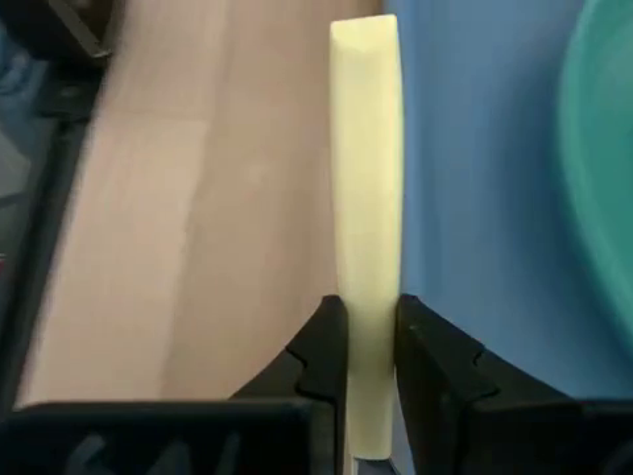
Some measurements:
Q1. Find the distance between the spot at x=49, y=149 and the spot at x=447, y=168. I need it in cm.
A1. About 15.8 centimetres apart.

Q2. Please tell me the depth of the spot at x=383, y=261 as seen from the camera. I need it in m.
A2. Close to 0.093 metres.

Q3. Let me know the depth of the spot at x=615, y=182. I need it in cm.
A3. 16.4 centimetres from the camera.

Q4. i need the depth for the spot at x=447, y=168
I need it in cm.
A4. The spot at x=447, y=168 sits about 17.3 centimetres away.

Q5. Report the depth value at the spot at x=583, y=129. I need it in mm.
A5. Estimated at 168 millimetres.

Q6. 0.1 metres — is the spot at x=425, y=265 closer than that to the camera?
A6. No.

